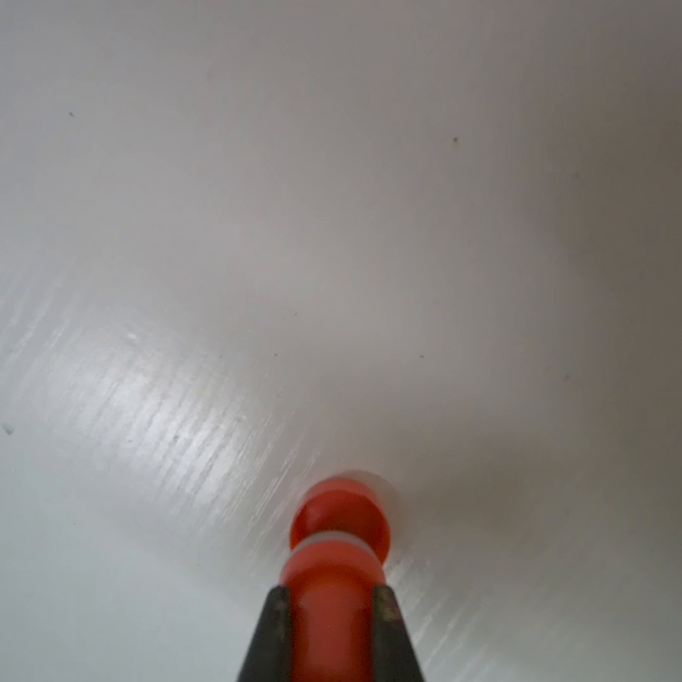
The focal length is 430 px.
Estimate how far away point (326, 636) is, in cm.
7.8
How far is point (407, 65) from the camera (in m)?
0.102
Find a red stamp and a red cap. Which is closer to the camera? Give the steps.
Red stamp: at (330, 661), depth ≈ 7.3 cm
Red cap: at (341, 512), depth ≈ 11.2 cm
Comparison: 7.3 < 11.2
Closer to the camera: red stamp
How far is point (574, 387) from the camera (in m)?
0.115
